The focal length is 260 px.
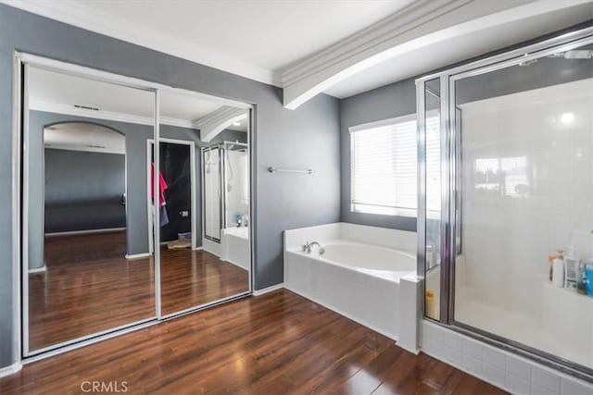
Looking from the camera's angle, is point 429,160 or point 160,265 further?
point 160,265

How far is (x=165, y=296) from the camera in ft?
9.08

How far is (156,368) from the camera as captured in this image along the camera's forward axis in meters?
1.81

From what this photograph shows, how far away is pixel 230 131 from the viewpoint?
3166mm

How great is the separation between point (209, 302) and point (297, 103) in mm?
2553

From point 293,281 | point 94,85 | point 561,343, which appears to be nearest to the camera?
point 561,343

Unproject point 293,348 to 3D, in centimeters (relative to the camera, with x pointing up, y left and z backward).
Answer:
(-119, 3, -206)

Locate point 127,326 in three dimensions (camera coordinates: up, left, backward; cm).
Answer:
(-115, 151, -233)

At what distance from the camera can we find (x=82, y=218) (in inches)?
97.1

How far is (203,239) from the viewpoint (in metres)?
3.19

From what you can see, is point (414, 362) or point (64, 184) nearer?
point (414, 362)

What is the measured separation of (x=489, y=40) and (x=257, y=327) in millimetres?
3351

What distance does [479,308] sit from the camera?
2.28 m

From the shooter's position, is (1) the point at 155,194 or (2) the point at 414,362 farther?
(1) the point at 155,194

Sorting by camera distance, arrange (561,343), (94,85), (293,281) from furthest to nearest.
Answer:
(293,281)
(94,85)
(561,343)

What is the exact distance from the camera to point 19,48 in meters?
1.81

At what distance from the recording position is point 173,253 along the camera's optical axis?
285 cm

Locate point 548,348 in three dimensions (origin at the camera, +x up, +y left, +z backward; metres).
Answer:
(-1.04, -1.73, -1.79)

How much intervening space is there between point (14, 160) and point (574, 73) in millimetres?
4238

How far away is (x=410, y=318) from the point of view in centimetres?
205

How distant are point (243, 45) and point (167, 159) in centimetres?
137

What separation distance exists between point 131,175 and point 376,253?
2967mm

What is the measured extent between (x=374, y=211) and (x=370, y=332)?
1.72 meters
